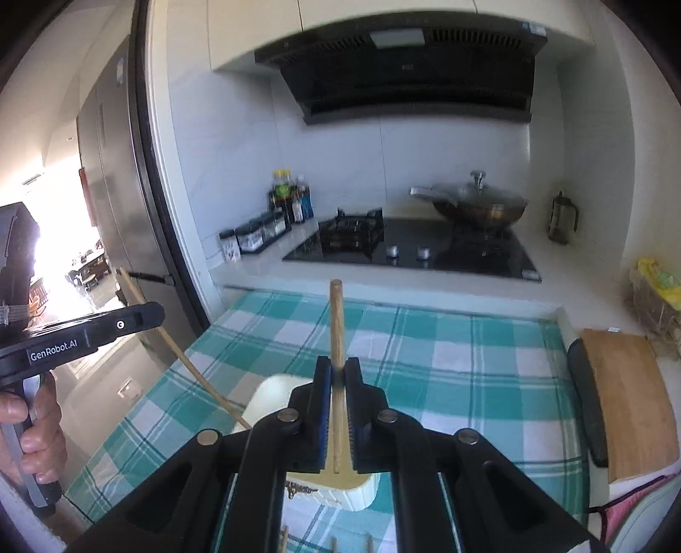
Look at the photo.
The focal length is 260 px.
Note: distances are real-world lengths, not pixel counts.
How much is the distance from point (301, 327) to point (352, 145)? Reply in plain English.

Around 81.2 centimeters.

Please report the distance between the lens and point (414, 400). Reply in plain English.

Looks like 39.6 centimeters.

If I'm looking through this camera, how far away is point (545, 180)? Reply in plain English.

72.0 centimeters, roughly.

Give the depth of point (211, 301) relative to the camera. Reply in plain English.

I'd say 84.6 centimeters.

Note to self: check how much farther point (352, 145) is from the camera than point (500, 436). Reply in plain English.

The gap is 67.5 centimeters.

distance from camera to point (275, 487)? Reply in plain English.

It's roughly 5.0 centimeters from the lens.

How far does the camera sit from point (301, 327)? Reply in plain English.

Close to 60.2 centimeters.

